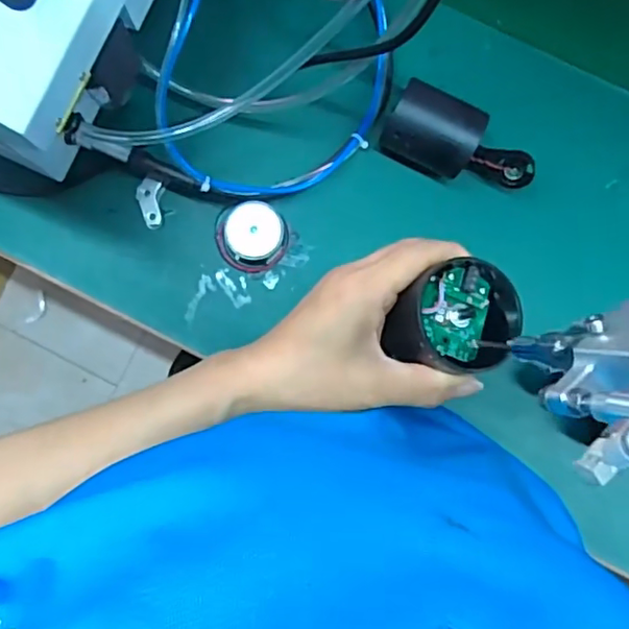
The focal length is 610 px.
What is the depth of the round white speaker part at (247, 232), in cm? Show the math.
Edges: (214, 236), (288, 236)
Actual size ≈ 5.7 cm
Apparent size = 288 − 214 = 74 px
Depth = focal length × actual size ÷ apparent size = 610 × 5.7 ÷ 74 = 47.0 cm
